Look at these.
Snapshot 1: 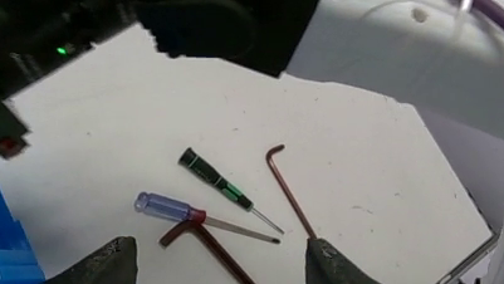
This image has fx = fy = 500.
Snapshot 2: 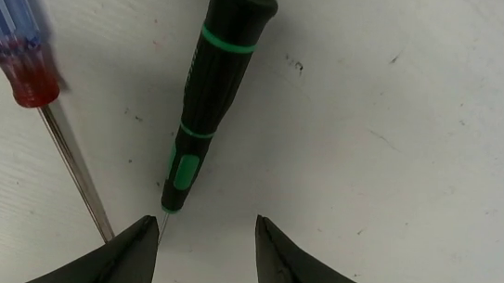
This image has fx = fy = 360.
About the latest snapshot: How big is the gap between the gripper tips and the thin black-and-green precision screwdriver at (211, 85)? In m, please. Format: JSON {"result_m": 0.062}
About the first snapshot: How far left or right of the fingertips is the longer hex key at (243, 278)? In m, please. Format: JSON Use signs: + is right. {"right_m": 0.011}
